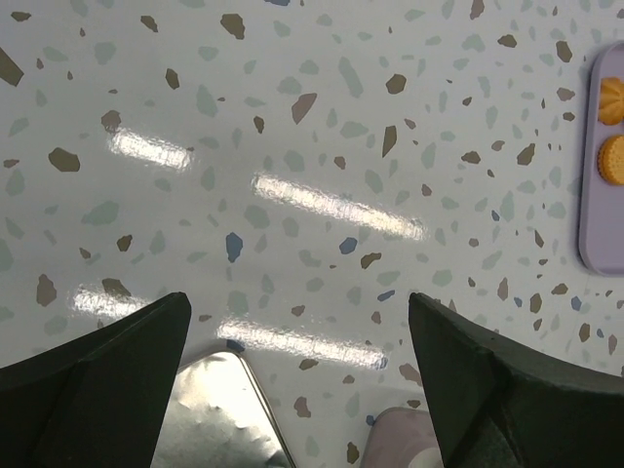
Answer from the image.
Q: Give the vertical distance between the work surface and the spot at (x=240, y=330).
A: 0 cm
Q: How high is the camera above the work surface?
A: 28 cm
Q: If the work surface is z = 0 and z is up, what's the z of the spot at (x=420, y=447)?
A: 5 cm
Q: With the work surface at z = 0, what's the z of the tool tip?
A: 14 cm
